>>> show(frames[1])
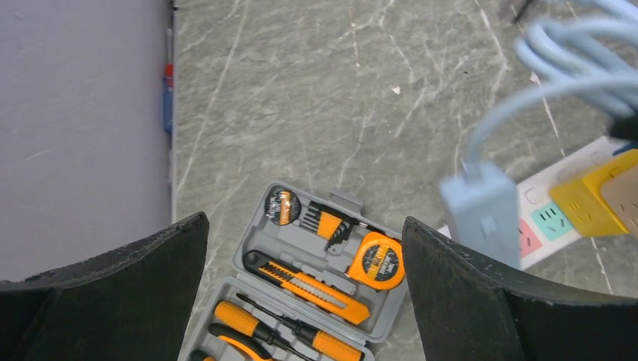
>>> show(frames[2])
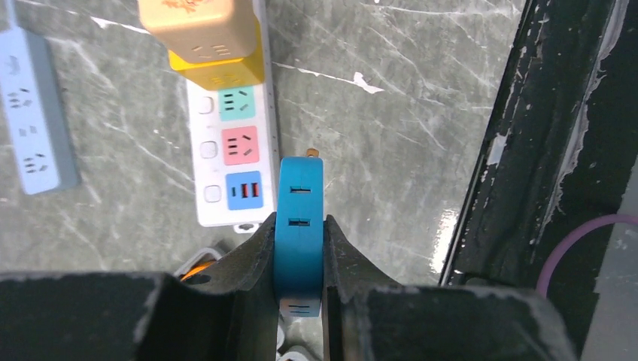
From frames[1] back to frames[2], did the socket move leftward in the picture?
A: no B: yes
B
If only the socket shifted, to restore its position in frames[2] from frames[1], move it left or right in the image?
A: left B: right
A
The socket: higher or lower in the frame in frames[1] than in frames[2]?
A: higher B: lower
B
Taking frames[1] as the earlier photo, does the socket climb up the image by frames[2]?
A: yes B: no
A
